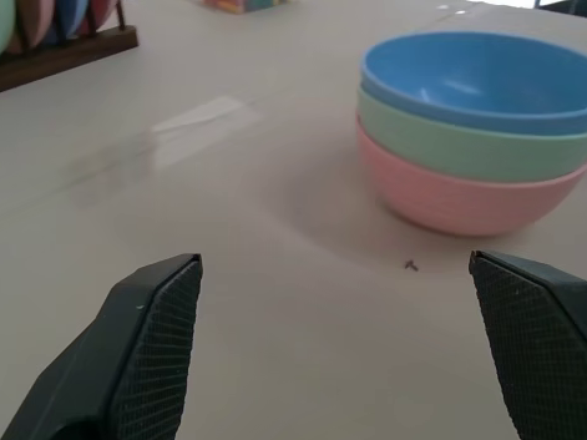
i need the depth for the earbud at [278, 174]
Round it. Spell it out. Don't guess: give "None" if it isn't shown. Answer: None
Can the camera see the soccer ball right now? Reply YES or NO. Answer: NO
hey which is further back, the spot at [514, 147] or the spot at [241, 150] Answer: the spot at [241, 150]
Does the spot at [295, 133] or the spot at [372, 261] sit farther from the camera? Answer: the spot at [295, 133]
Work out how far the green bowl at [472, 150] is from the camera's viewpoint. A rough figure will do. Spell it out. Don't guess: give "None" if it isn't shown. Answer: two hundred twenty-four millimetres
